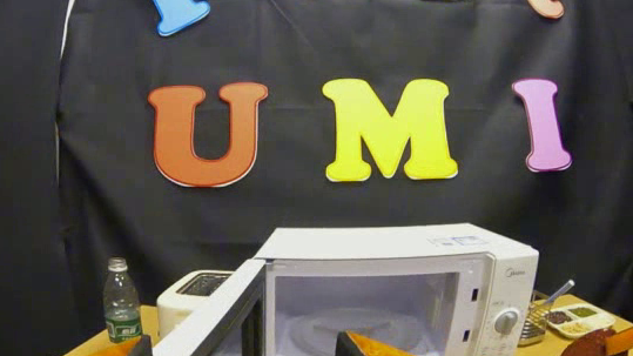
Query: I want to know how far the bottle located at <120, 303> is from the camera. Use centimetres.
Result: About 48.1 cm.
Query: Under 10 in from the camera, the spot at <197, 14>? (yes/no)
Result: No.
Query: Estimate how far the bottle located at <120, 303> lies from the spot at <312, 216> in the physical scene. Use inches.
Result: About 20.0 in.
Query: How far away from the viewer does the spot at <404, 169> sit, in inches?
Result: About 35.5 in.
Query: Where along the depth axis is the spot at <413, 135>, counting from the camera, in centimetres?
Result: About 91.2 cm.
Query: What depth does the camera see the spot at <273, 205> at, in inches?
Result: About 34.9 in.
